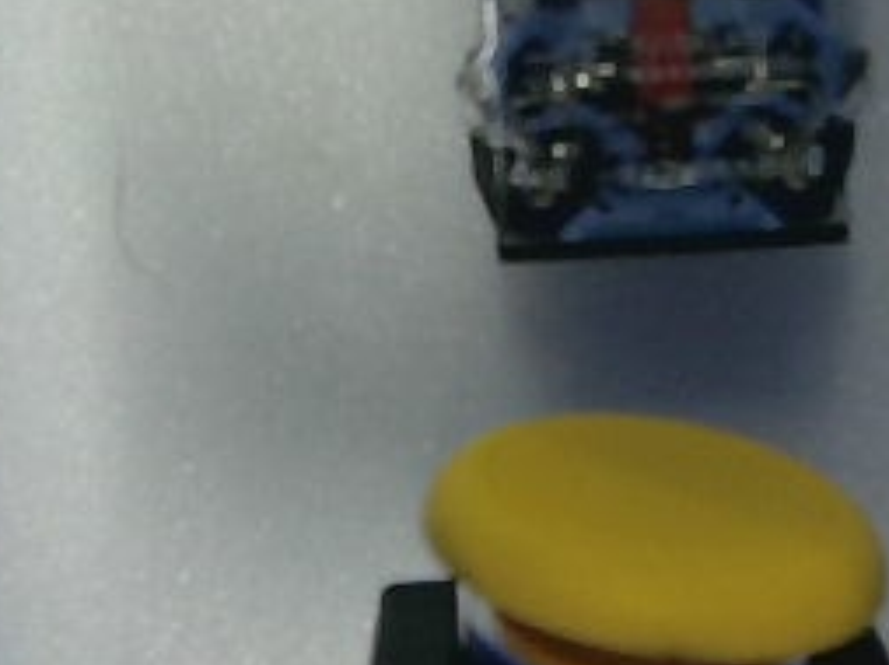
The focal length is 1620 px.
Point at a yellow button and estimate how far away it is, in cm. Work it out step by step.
Location: (635, 537)
Opposite edges: (427, 515), (883, 563)
Span in the image = √((883 − 427)² + (563 − 515)²) = 459 px
True span ≈ 3.7 cm
Depth = focal length × true span / span in the image = 1620 × 3.7 / 459 = 13.1 cm
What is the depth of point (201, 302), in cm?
17.6
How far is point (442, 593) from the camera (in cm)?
13.6
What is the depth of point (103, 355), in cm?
17.7
